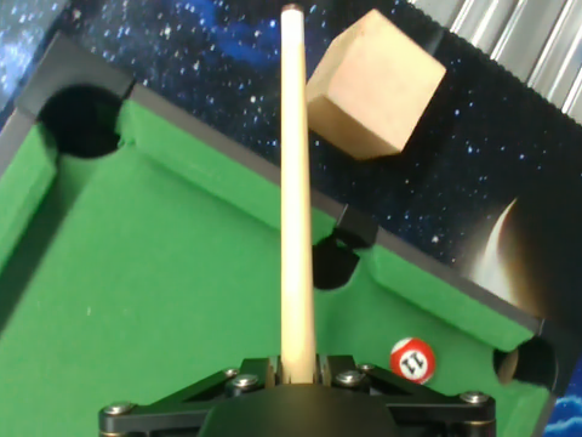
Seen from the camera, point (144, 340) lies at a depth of 27.5 cm.
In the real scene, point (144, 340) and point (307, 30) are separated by 21.6 cm, point to point.
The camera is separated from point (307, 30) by 35.6 cm.
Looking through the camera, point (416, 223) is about 38.3 cm away.
